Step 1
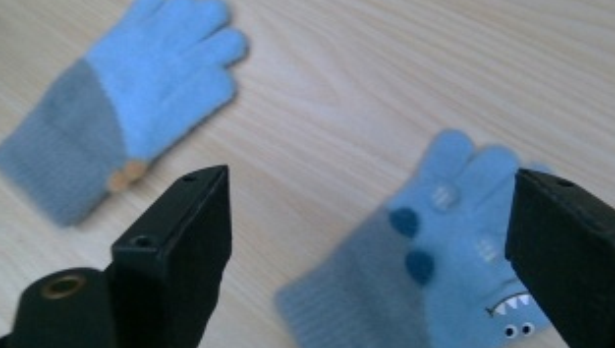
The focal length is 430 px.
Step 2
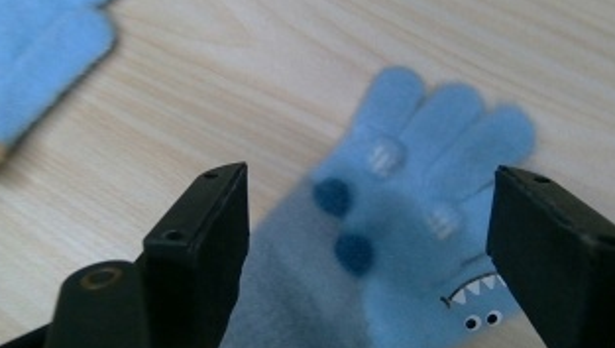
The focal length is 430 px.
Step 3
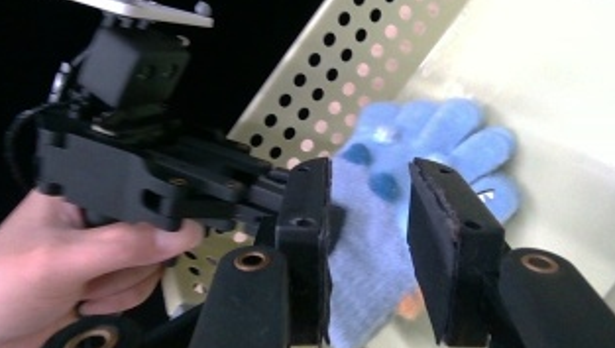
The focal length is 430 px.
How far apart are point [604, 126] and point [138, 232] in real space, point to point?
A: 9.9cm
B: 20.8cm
B: 20.8cm
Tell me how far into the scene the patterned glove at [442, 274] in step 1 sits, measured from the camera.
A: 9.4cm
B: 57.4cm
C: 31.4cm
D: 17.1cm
D: 17.1cm
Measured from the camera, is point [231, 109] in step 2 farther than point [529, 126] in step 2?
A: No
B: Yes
B: Yes
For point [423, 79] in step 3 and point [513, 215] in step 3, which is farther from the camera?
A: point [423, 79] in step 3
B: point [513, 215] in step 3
A: point [423, 79] in step 3
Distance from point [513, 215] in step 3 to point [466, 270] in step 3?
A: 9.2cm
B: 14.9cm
B: 14.9cm
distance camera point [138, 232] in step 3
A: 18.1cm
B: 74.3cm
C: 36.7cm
A: 18.1cm
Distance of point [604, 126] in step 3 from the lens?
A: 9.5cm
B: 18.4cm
B: 18.4cm
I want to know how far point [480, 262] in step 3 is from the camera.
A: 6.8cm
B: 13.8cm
A: 6.8cm
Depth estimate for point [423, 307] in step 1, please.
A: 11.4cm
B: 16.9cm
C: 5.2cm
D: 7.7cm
B: 16.9cm
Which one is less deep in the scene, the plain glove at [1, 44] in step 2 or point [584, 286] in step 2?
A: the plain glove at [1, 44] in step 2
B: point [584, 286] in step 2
B: point [584, 286] in step 2
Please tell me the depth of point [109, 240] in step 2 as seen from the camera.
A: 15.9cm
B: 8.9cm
A: 15.9cm
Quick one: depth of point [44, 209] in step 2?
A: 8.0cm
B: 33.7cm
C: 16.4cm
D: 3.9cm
C: 16.4cm
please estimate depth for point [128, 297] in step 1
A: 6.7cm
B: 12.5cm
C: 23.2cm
A: 6.7cm
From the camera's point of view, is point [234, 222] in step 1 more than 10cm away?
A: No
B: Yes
B: Yes
